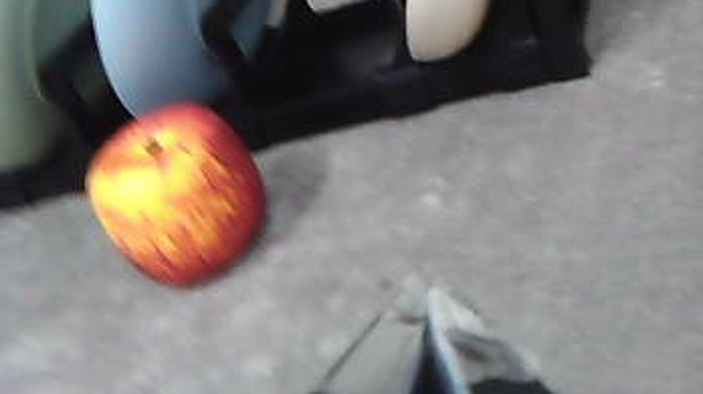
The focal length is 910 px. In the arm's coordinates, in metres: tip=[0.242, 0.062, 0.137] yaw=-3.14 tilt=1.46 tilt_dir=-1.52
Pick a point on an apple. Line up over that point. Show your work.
Apple: at (176, 186)
Spot straight below the gripper: below the picture
Gap right in the picture ~ -0.137 m
Gap up in the picture ~ 0.212 m
Picture right, in the arm's axes = (cos(yaw), sin(yaw)) = (cos(-3.14), sin(-3.14)) = (-1.000, -0.002)
Picture up, in the arm's axes = (-sin(yaw), cos(yaw)) = (0.002, -1.000)
Move = gap right * picture right + gap up * picture up = -0.137 * (-1.000, -0.002) + 0.212 * (0.002, -1.000) = (0.137, -0.212) m
New position = tip + move = (0.242, 0.062) + (0.137, -0.212) = (0.379, -0.150) m
Length of the move = sqrt(0.137**2 + (-0.212)**2) = 0.252 m
Lined up before the move (within 0.02 m)? 0.252 >= 0.02, so no
